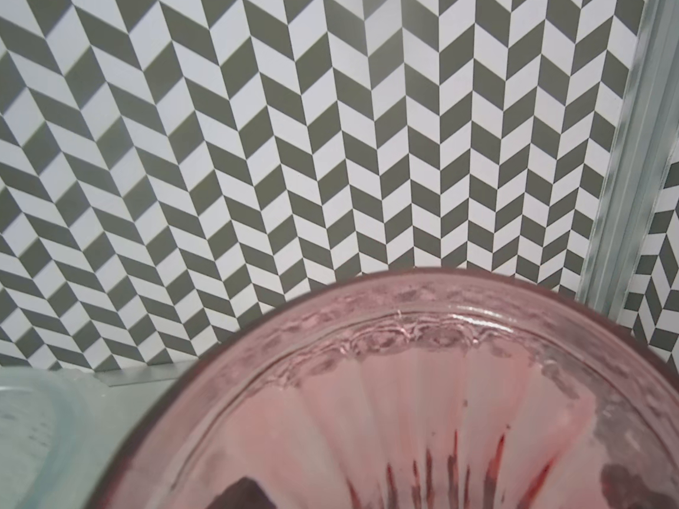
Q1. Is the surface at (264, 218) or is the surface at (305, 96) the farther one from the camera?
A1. surface at (264, 218)

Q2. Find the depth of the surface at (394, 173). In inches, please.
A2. 12.6

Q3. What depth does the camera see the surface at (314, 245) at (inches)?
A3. 13.9

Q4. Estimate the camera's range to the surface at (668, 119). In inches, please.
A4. 10.5

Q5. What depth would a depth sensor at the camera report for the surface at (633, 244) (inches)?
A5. 12.8

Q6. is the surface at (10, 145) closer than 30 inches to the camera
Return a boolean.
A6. True

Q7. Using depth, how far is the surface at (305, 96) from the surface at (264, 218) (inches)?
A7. 3.8

